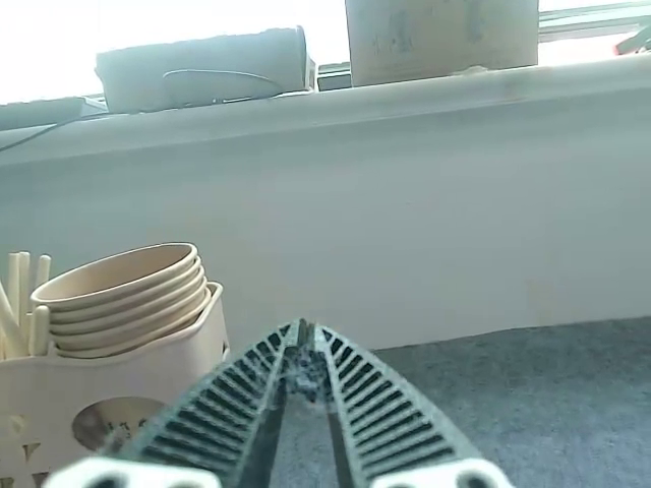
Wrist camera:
point <581, 93> camera range	0.430 m
point <427, 22> rearward offset from the basket near <103, 398>	0.243 m
estimated 3D distance, the pale wall near <427, 225> to point <483, 110>	0.121 m
depth at the pale wall near <427, 225>	0.466 m
viewer distance to point <540, 306>	0.493 m
distance camera to point <335, 68>	0.788 m
d(point <540, 306>, the basket near <103, 398>)	0.434 m
